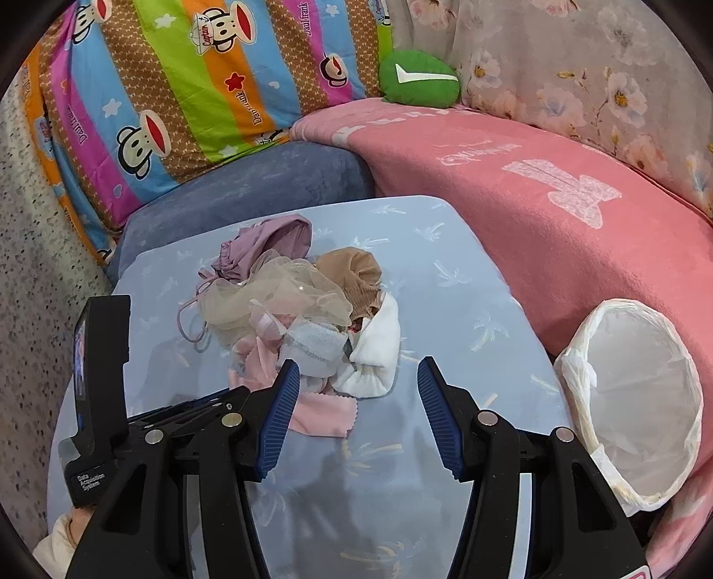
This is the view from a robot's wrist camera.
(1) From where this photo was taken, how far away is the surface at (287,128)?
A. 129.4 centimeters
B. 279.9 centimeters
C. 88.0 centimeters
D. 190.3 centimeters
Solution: C. 88.0 centimeters
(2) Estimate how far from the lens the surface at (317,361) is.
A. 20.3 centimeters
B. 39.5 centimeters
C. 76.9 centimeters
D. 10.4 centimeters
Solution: A. 20.3 centimeters
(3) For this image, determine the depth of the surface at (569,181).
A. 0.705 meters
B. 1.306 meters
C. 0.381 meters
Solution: C. 0.381 meters
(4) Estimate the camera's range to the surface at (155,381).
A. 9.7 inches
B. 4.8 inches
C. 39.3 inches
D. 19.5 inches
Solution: A. 9.7 inches
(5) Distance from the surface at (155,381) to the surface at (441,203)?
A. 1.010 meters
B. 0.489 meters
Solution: B. 0.489 meters
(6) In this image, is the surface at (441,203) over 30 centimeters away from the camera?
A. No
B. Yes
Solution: B. Yes
